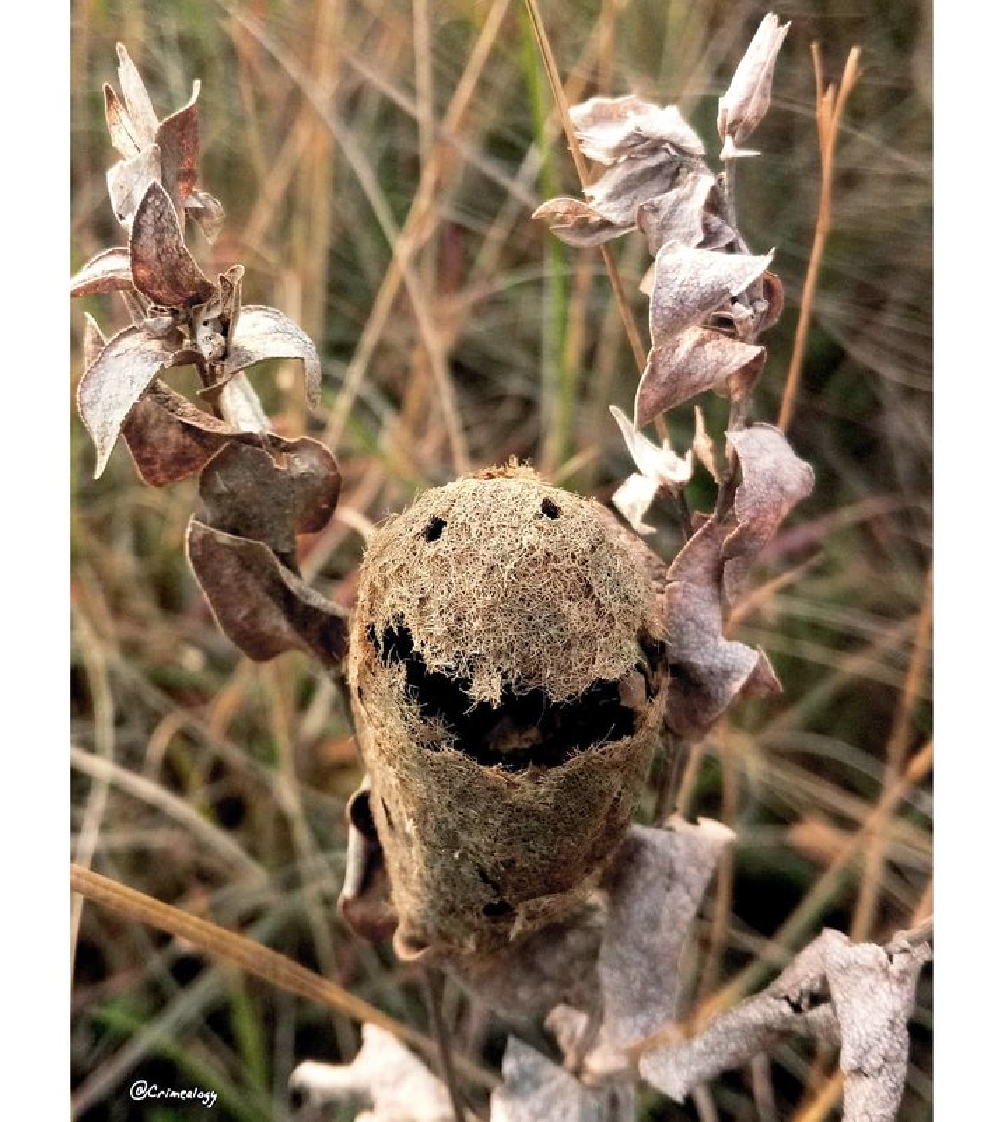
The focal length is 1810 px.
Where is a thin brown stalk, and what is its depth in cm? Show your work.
Pixel: (251, 957)
Edge pixels: (70, 873), (494, 1079)
Apparent size = √((494 - 70)² + (1079 - 873)²) = 471 px
Actual size ≈ 5.7 cm
Distance = focal length · actual size / apparent size = 1810 · 5.7 / 471 = 21.9 cm
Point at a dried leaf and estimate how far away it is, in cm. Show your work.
Pixel: (651, 923)
Edge pixels: (615, 1049), (682, 820)
Apparent size = √((682 - 615)² + (1049 - 820)²) = 239 px
Actual size ≈ 2.6 cm
Distance = focal length · actual size / apparent size = 1810 · 2.6 / 239 = 19.7 cm
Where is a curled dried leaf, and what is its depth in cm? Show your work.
Pixel: (704, 639)
Edge pixels: (699, 530), (710, 726)
Apparent size = √((710 - 699)² + (726 - 530)²) = 196 px
Actual size ≈ 2.0 cm
Distance = focal length · actual size / apparent size = 1810 · 2.0 / 196 = 18.5 cm
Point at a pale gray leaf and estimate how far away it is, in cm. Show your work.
Pixel: (762, 497)
Edge pixels: (732, 603), (778, 429)
Apparent size = √((778 - 732)² + (603 - 429)²) = 180 px
Actual size ≈ 1.8 cm
Distance = focal length · actual size / apparent size = 1810 · 1.8 / 180 = 18.1 cm
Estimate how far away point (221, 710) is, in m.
0.265
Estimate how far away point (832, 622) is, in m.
0.266
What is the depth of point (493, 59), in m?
0.242
